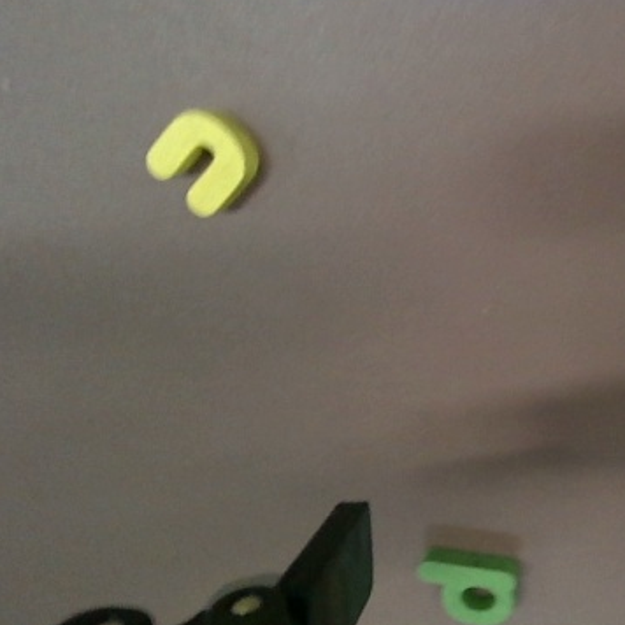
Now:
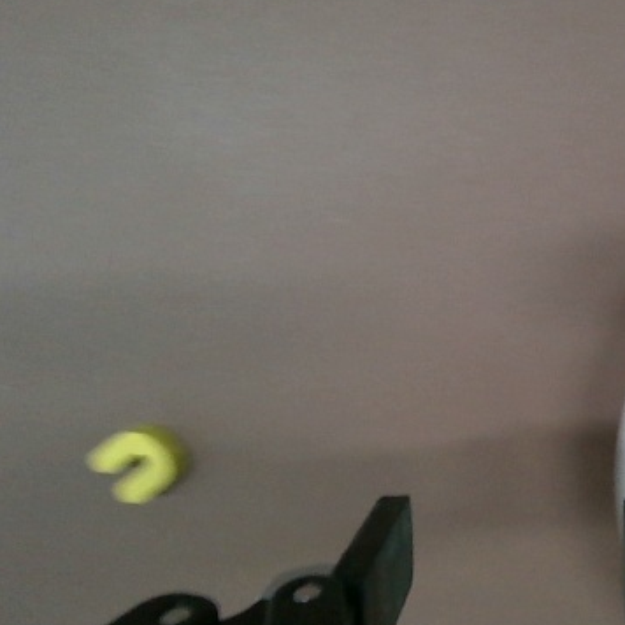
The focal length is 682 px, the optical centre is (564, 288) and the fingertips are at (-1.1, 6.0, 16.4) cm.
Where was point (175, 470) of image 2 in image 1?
[250, 166]
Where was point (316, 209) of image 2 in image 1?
out of view
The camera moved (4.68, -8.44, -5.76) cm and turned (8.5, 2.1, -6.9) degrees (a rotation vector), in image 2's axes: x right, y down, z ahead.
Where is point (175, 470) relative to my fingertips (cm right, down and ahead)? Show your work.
Match in image 1: (250, 166)
Lens distortion: small
Corrected for the turn = (250, 166) rotated by (-8.5, -2.1, 6.9) degrees = (237, 229)
Disparity in y = 229 - 470 = -241 px
Pixels from centre = 229 - 288 = -59 px
Depth = (focal length * move down - pixels from centre * move ahead) / disparity = (682 * (-8.44) - (-59) * (-5.76)) / (-241) = (-5756.08 - 339.84) / (-241) = -6095.92 / (-241) = 25.3 cm
Right of the camera ~ -14.6 cm
Down from the camera ~ 6.8 cm
Offset = (right, down, depth) - fingertips = (-14.6, 6.8, 25.3) - (-1.1, 6.0, 16.4) = (-13.5, 0.8, 8.9) cm
If I closed now, would that point be between the fingertips? no
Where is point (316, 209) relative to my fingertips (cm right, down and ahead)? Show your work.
Match in image 1: out of view, so can't triangulate
Depth ~ 23.1 cm
Right of the camera = (x - centre x) * depth / focal length = (316 - 564) * 23.1 / 682 = -8.4 cm
Down from the camera = (y - centre y) * depth / focal length = (209 - 288) * 23.1 / 682 = -2.7 cm
Offset = (right, down, depth) - fingertips = (-8.4, -2.7, 23.1) - (-1.1, 6.0, 16.4) = (-7.3, -8.7, 6.7) cm
If I closed now, would that point be between the fingertips? no
